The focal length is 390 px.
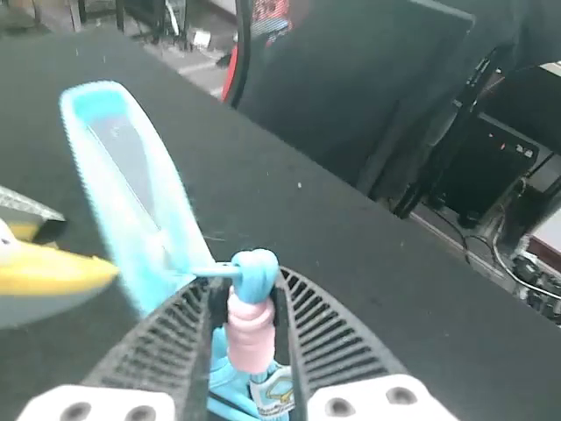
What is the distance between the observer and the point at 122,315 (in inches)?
12.27

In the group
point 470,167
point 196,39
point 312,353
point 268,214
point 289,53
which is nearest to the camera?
point 312,353

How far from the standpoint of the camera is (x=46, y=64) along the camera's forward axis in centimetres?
51.5

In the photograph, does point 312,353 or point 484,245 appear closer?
point 312,353

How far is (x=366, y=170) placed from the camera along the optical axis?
906 mm

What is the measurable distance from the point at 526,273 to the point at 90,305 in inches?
61.37

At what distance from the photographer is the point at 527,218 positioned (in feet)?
5.356

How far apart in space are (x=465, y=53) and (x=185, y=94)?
1.670ft

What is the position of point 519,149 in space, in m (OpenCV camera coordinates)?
(0.811, -0.215, 1.391)

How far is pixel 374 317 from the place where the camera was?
36.6 cm

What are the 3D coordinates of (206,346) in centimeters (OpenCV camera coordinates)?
(-2.1, 3.6, 10.4)

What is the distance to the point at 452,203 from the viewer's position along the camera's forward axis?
5.408ft

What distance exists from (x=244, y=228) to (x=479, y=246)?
139.9cm

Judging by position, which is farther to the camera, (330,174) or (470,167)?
(470,167)

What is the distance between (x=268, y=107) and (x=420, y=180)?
484mm

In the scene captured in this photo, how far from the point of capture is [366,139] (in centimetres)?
85.0

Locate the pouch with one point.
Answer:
(131, 193)

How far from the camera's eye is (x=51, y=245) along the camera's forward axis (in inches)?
13.38
